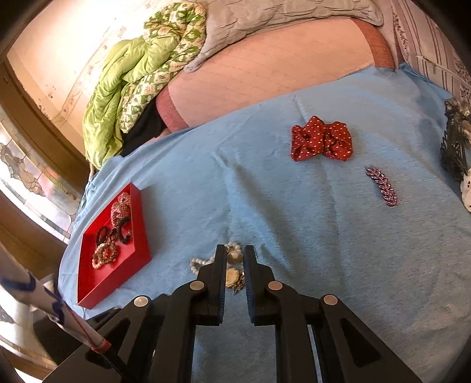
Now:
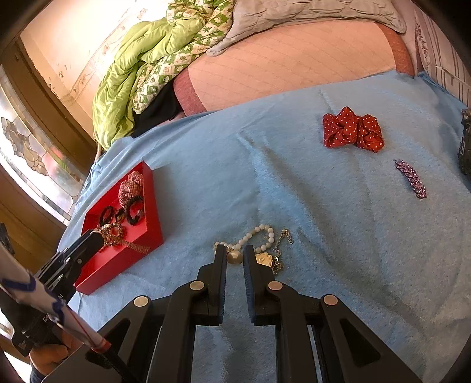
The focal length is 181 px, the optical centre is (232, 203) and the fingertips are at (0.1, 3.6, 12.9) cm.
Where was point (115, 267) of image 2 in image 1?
[112, 283]
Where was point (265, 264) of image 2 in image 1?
[232, 278]
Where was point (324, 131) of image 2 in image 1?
[292, 144]
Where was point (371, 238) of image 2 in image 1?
[333, 251]
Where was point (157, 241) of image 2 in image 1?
[146, 259]
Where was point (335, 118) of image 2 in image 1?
[302, 130]
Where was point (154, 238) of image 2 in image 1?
[143, 256]
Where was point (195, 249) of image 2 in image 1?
[176, 266]
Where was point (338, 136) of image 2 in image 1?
[303, 149]
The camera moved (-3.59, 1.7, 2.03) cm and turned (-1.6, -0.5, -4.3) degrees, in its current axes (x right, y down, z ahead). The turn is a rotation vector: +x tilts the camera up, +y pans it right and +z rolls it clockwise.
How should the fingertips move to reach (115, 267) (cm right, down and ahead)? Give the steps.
In image 1: (112, 283)
Lens distortion: too large to triangulate
Depth by eye ~ 23.6 cm
Right of the camera ~ -19.0 cm
Down from the camera ~ 10.5 cm
From the fingertips = (right, down, depth) - fingertips = (-19.0, 10.5, 23.6) - (0.1, 3.6, 12.9) = (-19.1, 6.9, 10.7) cm
Would the fingertips close on that exact spot? no
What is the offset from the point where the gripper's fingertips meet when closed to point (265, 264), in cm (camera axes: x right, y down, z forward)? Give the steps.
In image 1: (232, 278)
Lens distortion: small
Without the rotation = (232, 278) rotated by (1.6, 0.5, 4.3) degrees = (228, 272)
Shift in x = 228 - 265 = -37 px
Pixels from centre = 228 - 232 = -4 px
Depth = (focal length * move right - pixels from centre * move ahead) / shift = (181 * (-3.59) - (-4) * 2.03) / (-37) = (-649.79 - (-8.12)) / (-37) = -641.67 / (-37) = 17.3 cm
Right of the camera ~ 3.4 cm
Down from the camera ~ 6.2 cm
From the fingertips = (right, down, depth) - fingertips = (3.4, 6.2, 17.3) - (0.1, 3.6, 12.9) = (3.3, 2.6, 4.4) cm
Would the fingertips close on that exact spot? no
